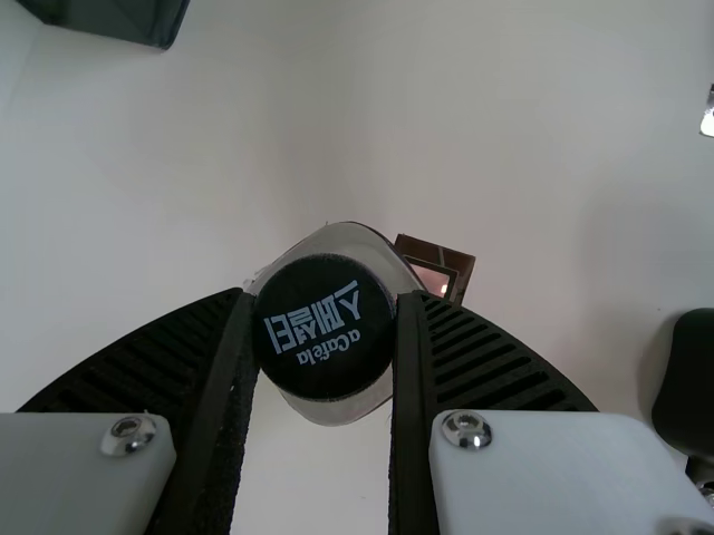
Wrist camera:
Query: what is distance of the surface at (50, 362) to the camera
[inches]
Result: 14 inches
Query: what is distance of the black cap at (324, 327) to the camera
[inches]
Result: 5 inches
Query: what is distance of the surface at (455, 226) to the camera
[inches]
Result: 13 inches
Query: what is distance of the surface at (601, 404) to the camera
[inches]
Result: 11 inches
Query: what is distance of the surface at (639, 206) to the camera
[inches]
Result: 12 inches
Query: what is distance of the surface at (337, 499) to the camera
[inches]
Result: 12 inches
